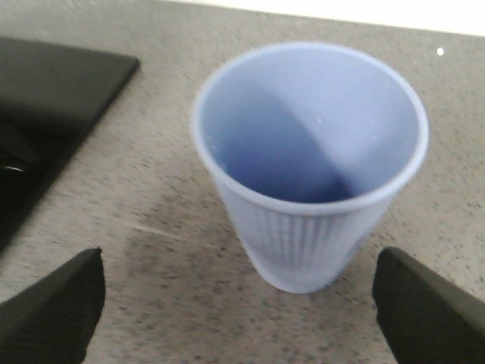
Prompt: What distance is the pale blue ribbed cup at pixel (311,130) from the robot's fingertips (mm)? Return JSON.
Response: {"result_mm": 86}

